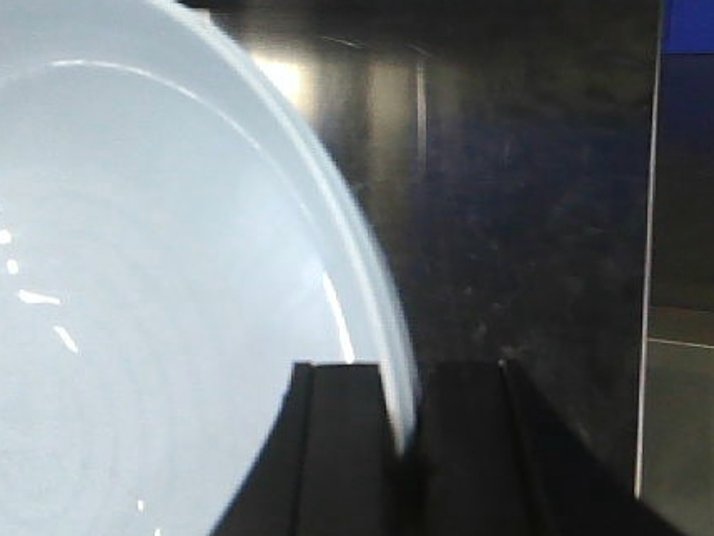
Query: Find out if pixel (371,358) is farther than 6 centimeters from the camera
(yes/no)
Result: yes
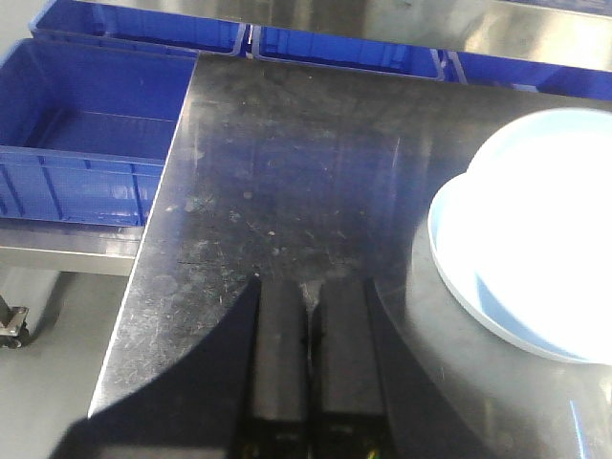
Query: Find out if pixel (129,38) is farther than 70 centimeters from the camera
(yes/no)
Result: yes
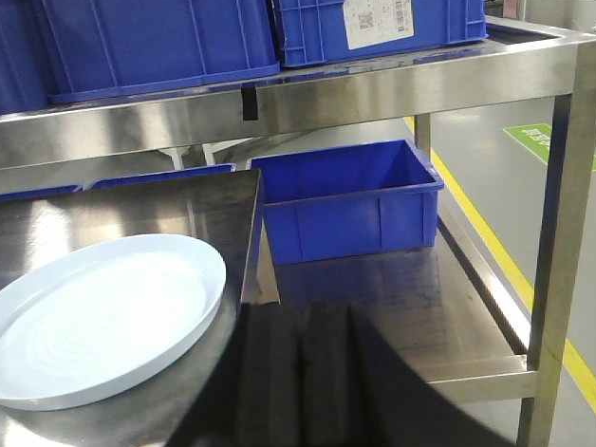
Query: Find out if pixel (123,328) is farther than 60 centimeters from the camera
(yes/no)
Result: no
